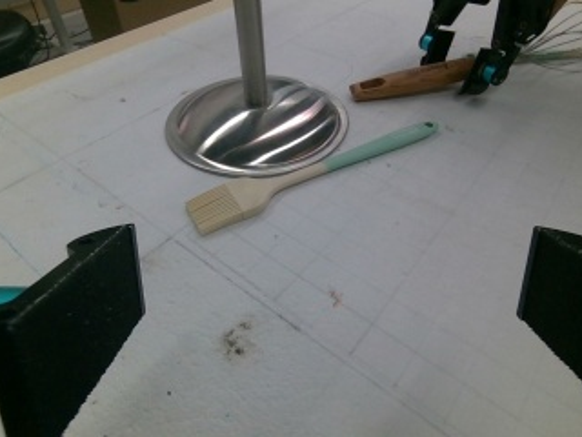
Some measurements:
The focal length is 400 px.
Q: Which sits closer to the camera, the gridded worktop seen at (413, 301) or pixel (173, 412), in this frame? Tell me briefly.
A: pixel (173, 412)
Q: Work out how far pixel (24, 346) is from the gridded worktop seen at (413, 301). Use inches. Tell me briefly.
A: Estimated: 7.2 inches.
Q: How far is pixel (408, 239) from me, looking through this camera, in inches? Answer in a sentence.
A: It's about 9.3 inches away.
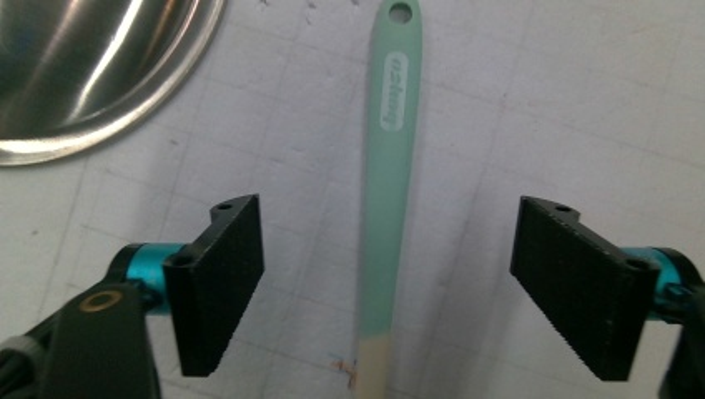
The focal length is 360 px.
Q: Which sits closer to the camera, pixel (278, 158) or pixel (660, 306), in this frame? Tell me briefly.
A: pixel (660, 306)
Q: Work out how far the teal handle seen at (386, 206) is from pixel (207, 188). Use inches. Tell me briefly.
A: Estimated: 2.3 inches.
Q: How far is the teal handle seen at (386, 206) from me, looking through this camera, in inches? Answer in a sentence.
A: It's about 4.5 inches away.
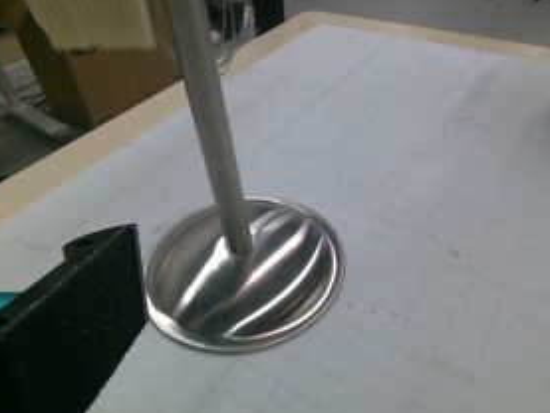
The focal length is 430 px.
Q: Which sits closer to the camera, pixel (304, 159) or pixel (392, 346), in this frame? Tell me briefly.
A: pixel (392, 346)
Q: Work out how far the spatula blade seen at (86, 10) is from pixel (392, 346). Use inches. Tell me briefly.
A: Estimated: 9.3 inches.
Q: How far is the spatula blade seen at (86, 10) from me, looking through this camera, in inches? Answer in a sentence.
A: It's about 7.6 inches away.
